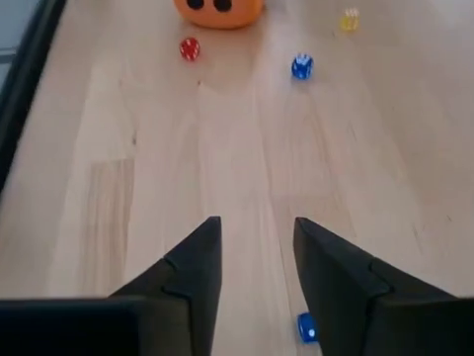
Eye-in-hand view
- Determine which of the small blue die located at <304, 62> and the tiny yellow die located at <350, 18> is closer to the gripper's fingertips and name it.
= small blue die
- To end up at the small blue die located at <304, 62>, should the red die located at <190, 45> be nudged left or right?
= right
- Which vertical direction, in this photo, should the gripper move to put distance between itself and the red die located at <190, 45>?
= down
